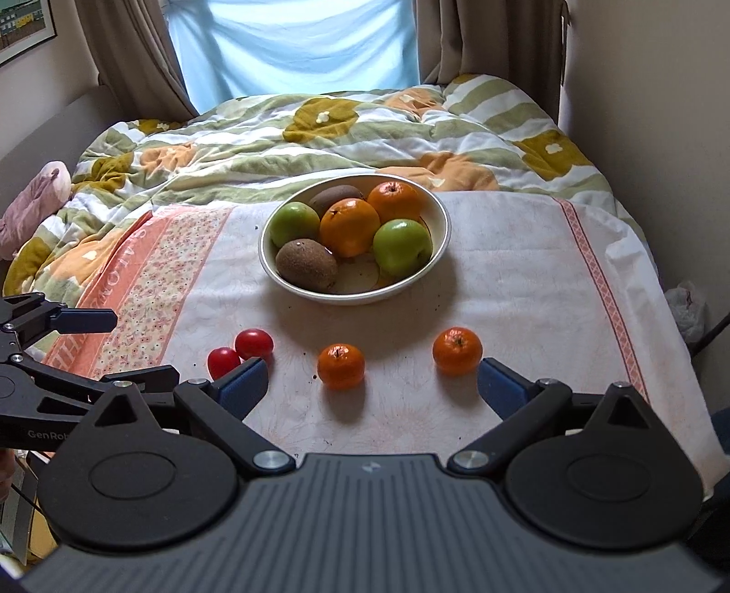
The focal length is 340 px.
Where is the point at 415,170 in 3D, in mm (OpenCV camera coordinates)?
(108, -256, 761)

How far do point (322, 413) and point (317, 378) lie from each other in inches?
1.23

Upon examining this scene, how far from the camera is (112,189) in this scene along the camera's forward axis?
87.4 cm

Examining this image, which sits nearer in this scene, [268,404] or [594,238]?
[268,404]

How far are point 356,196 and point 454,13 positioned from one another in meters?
1.022

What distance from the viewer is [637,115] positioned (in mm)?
668

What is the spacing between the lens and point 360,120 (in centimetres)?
88.2

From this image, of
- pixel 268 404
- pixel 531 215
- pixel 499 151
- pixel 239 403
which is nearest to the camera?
pixel 239 403

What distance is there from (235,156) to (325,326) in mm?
859

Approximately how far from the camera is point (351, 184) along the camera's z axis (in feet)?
1.338

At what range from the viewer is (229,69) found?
4.281 ft

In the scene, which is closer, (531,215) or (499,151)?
(531,215)

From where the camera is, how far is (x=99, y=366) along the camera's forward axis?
28.7cm

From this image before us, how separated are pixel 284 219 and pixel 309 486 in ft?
1.020

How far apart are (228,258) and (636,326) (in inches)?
17.68

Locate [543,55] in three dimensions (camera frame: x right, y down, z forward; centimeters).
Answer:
(69.3, -89.4, 100.5)

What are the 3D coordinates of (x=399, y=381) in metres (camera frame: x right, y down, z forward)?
(0.024, 0.080, 0.259)

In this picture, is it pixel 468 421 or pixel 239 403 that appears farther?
pixel 468 421

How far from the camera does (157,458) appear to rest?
49mm

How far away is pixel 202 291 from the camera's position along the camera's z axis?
34.7 centimetres

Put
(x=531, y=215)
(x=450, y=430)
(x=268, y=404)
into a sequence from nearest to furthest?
(x=450, y=430)
(x=268, y=404)
(x=531, y=215)

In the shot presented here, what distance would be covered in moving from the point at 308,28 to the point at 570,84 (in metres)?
1.125

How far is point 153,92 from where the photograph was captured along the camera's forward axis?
1.199 metres
